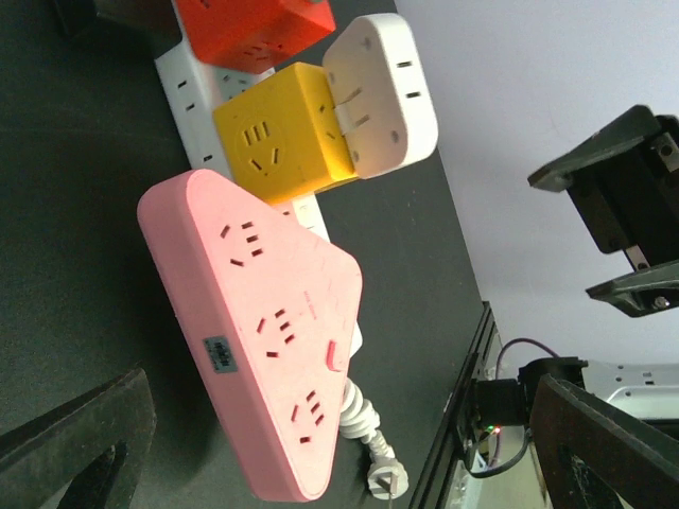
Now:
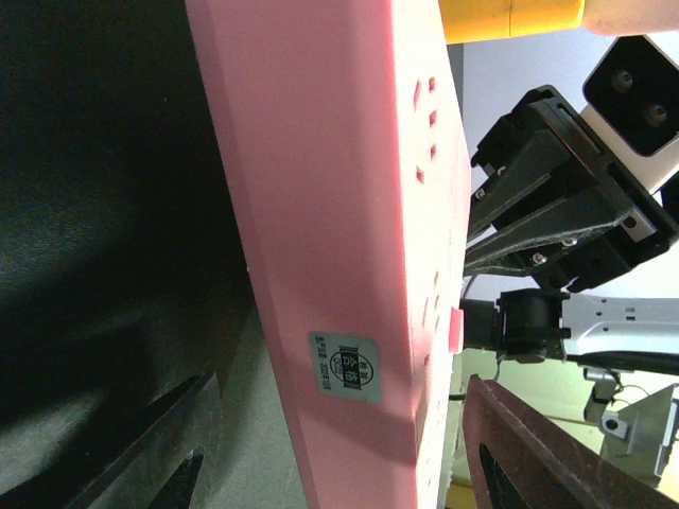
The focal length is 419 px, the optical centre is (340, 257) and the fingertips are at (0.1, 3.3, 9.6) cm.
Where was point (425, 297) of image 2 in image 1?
[261, 318]
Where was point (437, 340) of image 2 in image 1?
[292, 350]
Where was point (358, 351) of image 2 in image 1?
[221, 343]
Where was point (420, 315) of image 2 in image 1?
[254, 324]
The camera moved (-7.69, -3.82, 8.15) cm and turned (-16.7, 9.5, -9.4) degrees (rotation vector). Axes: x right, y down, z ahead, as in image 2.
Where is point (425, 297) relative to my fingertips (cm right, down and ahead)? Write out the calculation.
Same point in image 1: (261, 318)
Lens distortion: small
Corrected for the turn = (261, 318) rotated by (16.7, -9.5, 9.4) degrees = (186, 175)
Shift in x = 186 - 425 = -239 px
Pixels from centre = 186 - 340 = -154 px
Depth = (focal length × move right - pixels from centre × move ahead) / shift = (419 × (-7.69) - (-154) × 8.15) / (-239) = (-3222.11 - (-1255.1)) / (-239) = -1967.01 / (-239) = 8.2 cm
Right of the camera = (x - centre x) × depth / focal length = (425 - 340) × 8.2 / 419 = 1.7 cm
Down from the camera = (y - centre y) × depth / focal length = (297 - 257) × 8.2 / 419 = 0.8 cm
From the fingertips = (right, down, depth) - fingertips = (1.7, 0.8, 8.2) - (0.1, 3.3, 9.6) = (1.6, -2.5, -1.4) cm
Between the fingers? no
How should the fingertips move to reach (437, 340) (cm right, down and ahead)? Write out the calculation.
Same point in image 1: (292, 350)
Lens distortion: small
Corrected for the turn = (292, 350) rotated by (16.7, -9.5, 9.4) degrees = (216, 213)
Shift in x = 216 - 437 = -221 px
Pixels from centre = 216 - 340 = -124 px
Depth = (focal length × move right - pixels from centre × move ahead) / shift = (419 × (-7.69) - (-124) × 8.15) / (-221) = (-3222.11 - (-1010.6)) / (-221) = -2211.51 / (-221) = 10.0 cm
Right of the camera = (x - centre x) × depth / focal length = (437 - 340) × 10.0 / 419 = 2.3 cm
Down from the camera = (y - centre y) × depth / focal length = (340 - 257) × 10.0 / 419 = 2.0 cm
From the fingertips = (right, down, depth) - fingertips = (2.3, 2.0, 10.0) - (0.1, 3.3, 9.6) = (2.2, -1.3, 0.4) cm
Between the fingers? maybe
